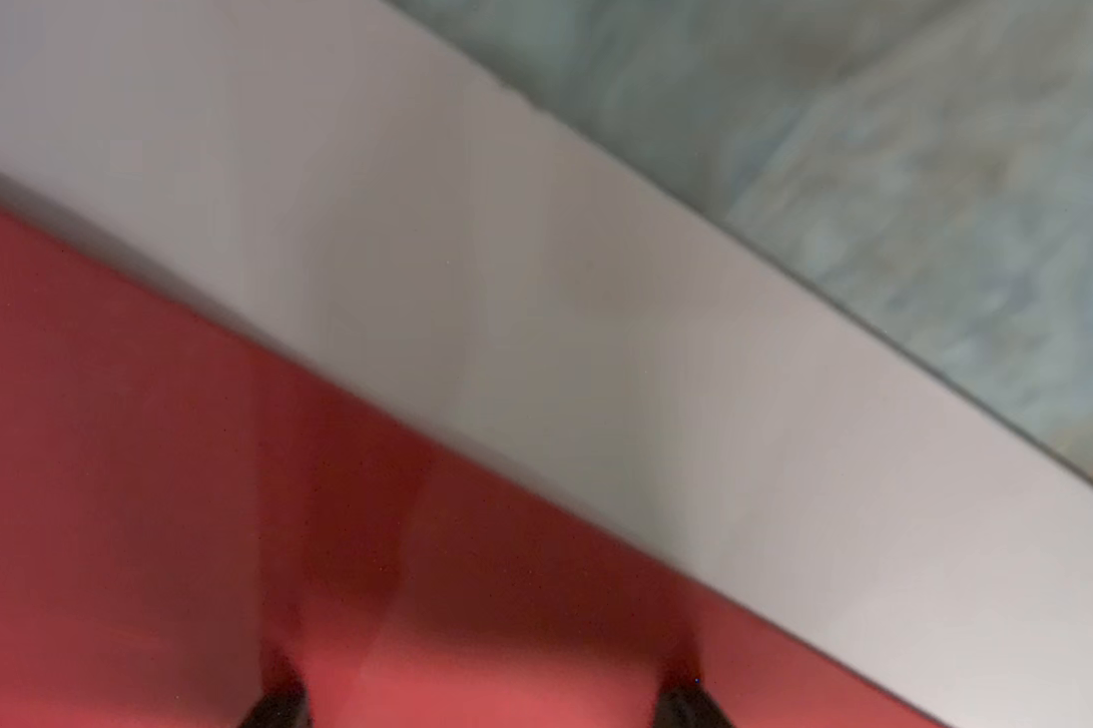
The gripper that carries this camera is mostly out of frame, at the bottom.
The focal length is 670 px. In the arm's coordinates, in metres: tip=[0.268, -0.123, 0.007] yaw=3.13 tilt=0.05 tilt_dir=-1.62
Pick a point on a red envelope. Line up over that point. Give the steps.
Red envelope: pixel (50, 510)
Going straight down, the gripper lands at: (482, 691)
Offset right in the image ≈ -0.054 m
Offset up in the image ≈ 0.031 m
Image right, in the arm's axes = (cos(yaw), sin(yaw)) = (cos(3.13), sin(3.13)) = (-1.000, 0.012)
Image up, in the arm's axes = (-sin(yaw), cos(yaw)) = (-0.012, -1.000)
Move = offset right × image right + offset up × image up = -0.054 × (-1.000, 0.012) + 0.031 × (-0.012, -1.000) = (0.054, -0.032) m
New position = tip + move = (0.268, -0.123) + (0.054, -0.032) = (0.322, -0.155) m
Distance to move = √(0.054² + (-0.032)²) = 0.063 m
Lined up before moving (within 0.02 m)? 0.063 ≥ 0.02, so no
